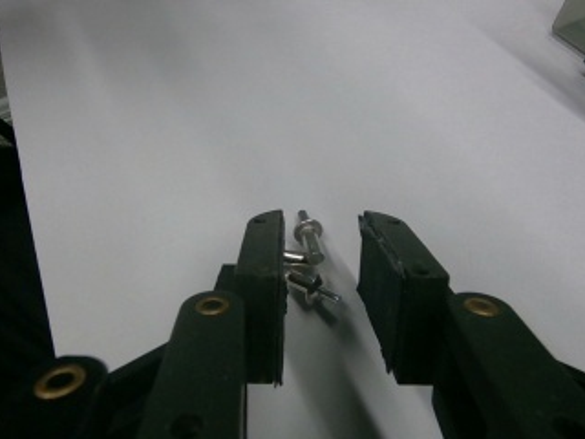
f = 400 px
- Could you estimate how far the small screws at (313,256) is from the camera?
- 11.7cm.
